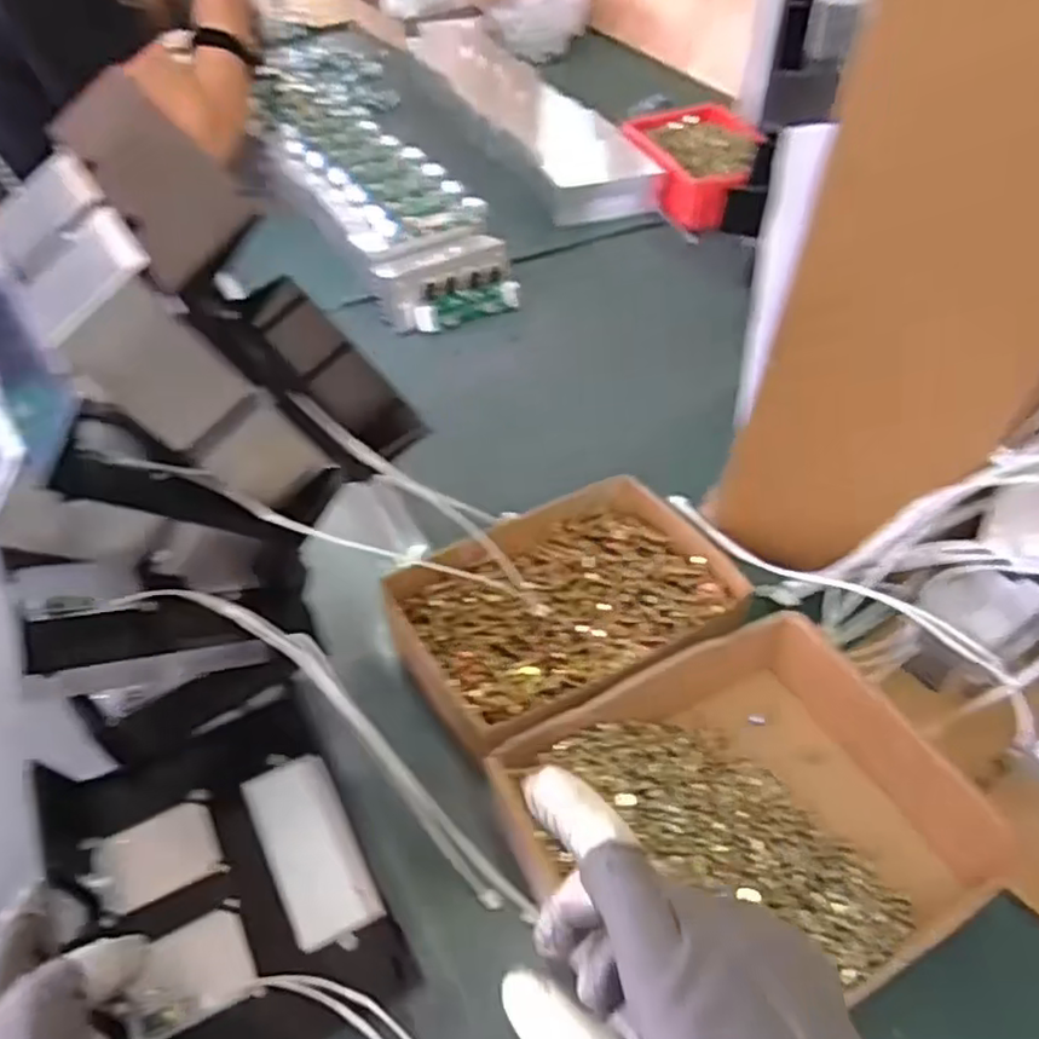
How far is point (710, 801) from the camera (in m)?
0.39
